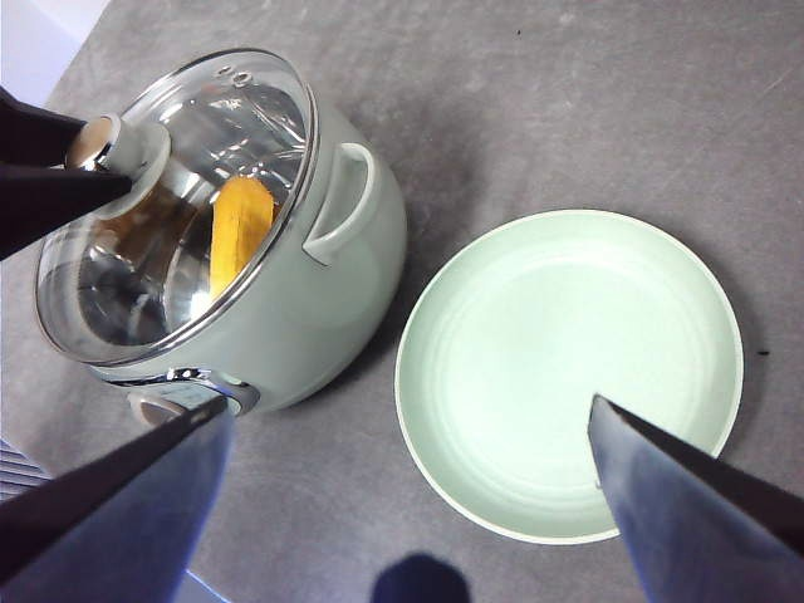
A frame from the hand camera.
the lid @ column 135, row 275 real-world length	23.4 centimeters.
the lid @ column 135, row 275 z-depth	44.5 centimeters.
